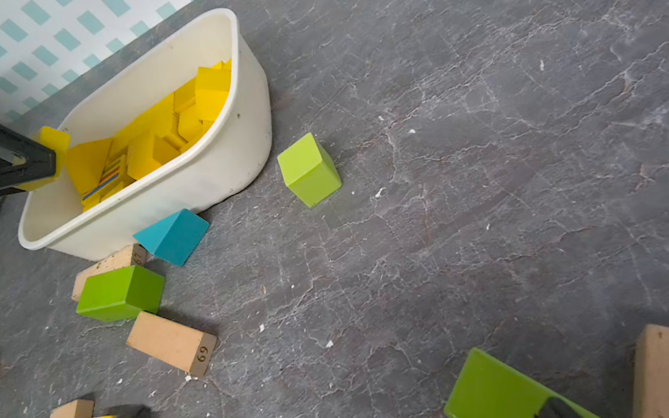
point x=137, y=298 depth: 29.5 cm
deeper of point x=12, y=410 and point x=3, y=231: point x=3, y=231
farther of point x=119, y=137 and point x=606, y=408: point x=119, y=137
depth of point x=640, y=115: 19.9 cm
point x=186, y=208 distance from lens: 31.0 cm
